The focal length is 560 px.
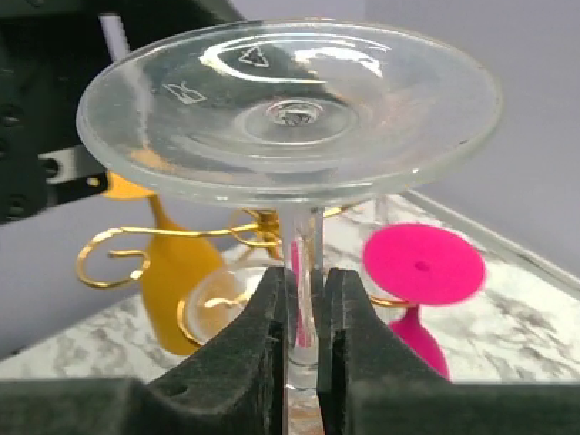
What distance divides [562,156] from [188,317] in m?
0.585

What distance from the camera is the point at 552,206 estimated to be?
75.2 cm

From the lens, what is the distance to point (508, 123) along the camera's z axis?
2.485ft

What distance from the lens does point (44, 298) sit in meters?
0.810

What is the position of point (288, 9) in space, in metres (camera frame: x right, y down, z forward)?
(-0.001, -0.308, 0.828)

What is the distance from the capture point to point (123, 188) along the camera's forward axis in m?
0.412

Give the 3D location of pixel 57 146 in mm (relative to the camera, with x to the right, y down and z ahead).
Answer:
(-66, -20, 165)

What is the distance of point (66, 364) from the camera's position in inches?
29.36

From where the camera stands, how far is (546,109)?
695mm

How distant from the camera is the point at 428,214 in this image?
0.921 meters

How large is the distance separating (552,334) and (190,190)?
0.707 metres

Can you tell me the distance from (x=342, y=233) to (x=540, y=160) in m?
0.322

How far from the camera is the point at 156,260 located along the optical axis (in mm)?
467

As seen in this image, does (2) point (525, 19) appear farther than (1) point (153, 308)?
Yes

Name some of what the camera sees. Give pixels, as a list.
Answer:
- pink glass (423, 264)
- wine glass (291, 116)

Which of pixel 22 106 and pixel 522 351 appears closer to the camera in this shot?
pixel 22 106

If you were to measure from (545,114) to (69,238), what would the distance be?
25.84 inches

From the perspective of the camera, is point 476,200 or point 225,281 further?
point 476,200
